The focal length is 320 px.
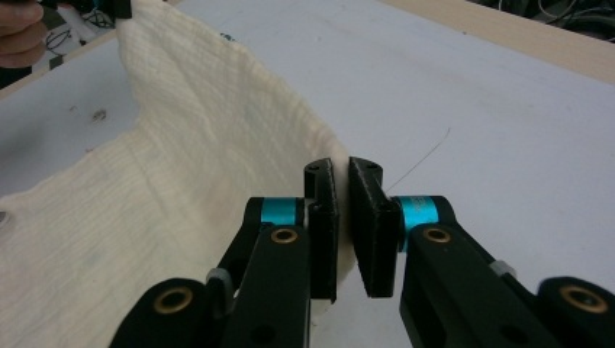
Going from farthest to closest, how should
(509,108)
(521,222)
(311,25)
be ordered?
1. (311,25)
2. (509,108)
3. (521,222)

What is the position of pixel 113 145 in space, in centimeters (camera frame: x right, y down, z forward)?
(-19.6, -2.8, 31.8)

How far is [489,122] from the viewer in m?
0.236

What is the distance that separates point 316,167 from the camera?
9.8 centimetres

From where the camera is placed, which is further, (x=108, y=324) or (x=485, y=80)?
(x=485, y=80)

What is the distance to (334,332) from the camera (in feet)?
0.576

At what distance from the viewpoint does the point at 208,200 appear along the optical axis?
246 millimetres

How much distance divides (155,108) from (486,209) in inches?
11.04

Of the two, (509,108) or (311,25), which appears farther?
(311,25)

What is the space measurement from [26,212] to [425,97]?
371 millimetres

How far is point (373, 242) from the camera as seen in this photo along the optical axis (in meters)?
0.078

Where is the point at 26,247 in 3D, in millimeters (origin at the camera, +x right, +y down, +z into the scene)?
(-235, 62, 263)

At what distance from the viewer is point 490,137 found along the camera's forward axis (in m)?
0.229

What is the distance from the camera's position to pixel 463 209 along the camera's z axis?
201 mm

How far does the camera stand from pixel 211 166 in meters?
0.249

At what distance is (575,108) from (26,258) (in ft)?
1.444

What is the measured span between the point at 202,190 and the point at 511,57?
28.6 centimetres
